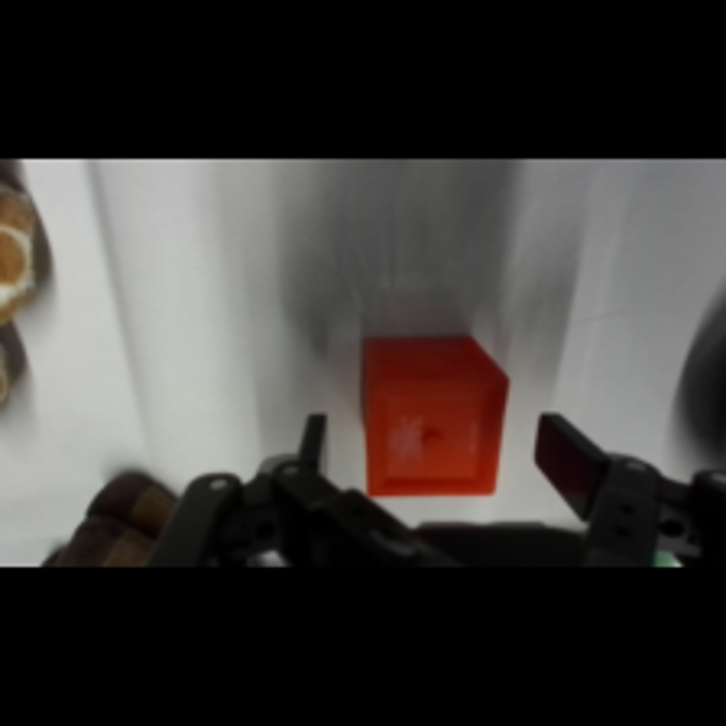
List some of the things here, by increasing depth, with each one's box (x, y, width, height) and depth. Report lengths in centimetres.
red cube: [363, 337, 146, 159]; 15.3 cm
brown and white object: [0, 185, 36, 139]; 16.5 cm
black round object: [677, 295, 49, 168]; 20.5 cm

